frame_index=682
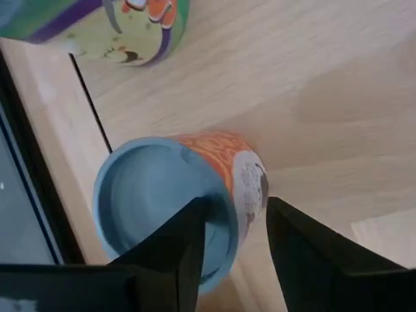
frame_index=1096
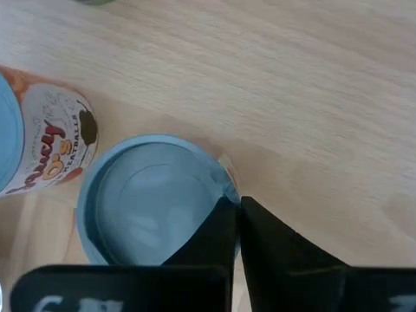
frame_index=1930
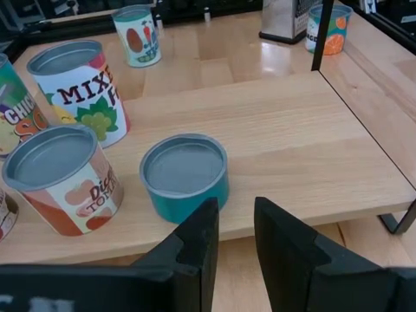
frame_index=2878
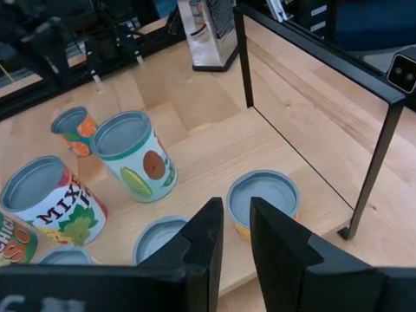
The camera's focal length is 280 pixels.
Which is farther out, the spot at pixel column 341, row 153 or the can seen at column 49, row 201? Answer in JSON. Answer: {"value": "spot at pixel column 341, row 153"}
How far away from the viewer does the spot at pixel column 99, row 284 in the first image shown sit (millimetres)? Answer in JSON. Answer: {"value_mm": 36}
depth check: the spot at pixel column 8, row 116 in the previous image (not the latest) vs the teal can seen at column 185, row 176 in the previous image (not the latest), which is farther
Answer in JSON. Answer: {"value": "spot at pixel column 8, row 116 in the previous image (not the latest)"}
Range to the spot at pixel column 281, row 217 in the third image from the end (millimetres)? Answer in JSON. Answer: {"value_mm": 151}
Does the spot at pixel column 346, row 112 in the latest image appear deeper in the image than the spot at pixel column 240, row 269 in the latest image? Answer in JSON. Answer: {"value": true}
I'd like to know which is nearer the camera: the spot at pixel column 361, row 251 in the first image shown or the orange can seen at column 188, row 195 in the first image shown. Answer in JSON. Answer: {"value": "spot at pixel column 361, row 251 in the first image shown"}
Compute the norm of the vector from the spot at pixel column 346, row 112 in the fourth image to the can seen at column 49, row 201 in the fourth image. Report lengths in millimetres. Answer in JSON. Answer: {"value_mm": 388}
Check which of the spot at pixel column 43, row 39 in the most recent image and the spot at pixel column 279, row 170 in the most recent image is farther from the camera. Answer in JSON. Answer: {"value": "spot at pixel column 43, row 39 in the most recent image"}
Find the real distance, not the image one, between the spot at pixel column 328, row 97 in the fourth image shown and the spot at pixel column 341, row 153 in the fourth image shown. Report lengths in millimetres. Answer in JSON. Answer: {"value_mm": 114}
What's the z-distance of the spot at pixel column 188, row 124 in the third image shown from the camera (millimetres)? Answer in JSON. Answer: {"value_mm": 292}
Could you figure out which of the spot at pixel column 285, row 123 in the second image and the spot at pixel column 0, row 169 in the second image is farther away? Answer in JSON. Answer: {"value": "spot at pixel column 285, row 123 in the second image"}
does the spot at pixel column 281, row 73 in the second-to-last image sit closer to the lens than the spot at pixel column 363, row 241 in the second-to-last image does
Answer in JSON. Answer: {"value": false}
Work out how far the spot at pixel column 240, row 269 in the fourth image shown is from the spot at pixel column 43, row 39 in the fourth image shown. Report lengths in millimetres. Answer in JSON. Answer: {"value_mm": 376}
